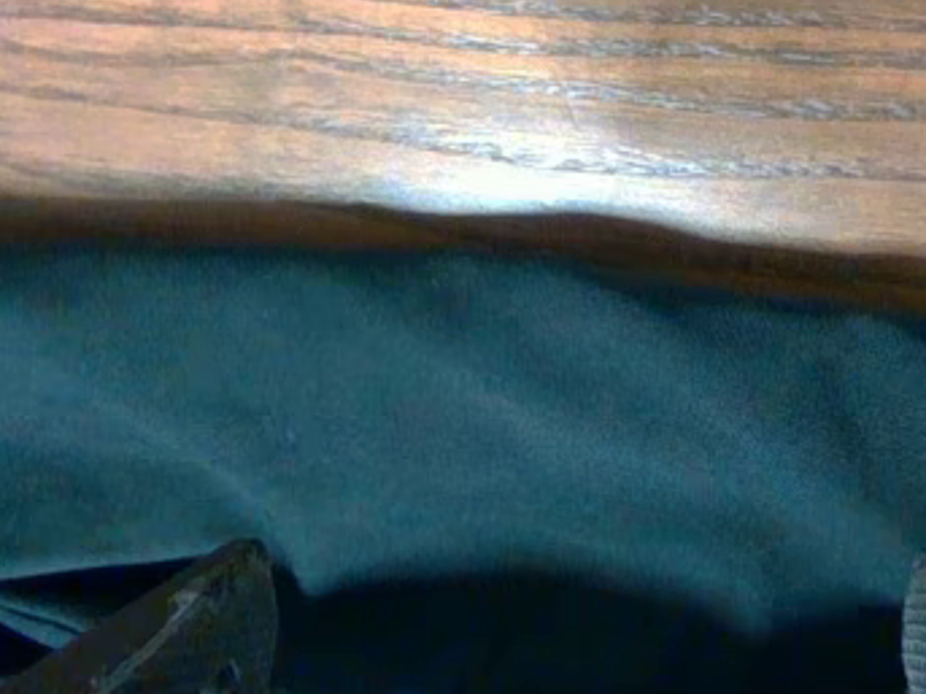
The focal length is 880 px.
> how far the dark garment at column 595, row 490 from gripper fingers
The fingertips are 6.8 centimetres from the dark garment at column 595, row 490.
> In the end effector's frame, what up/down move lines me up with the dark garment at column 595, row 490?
The gripper's vertical error to the dark garment at column 595, row 490, expressed in its own frame, is 3.0 centimetres down.
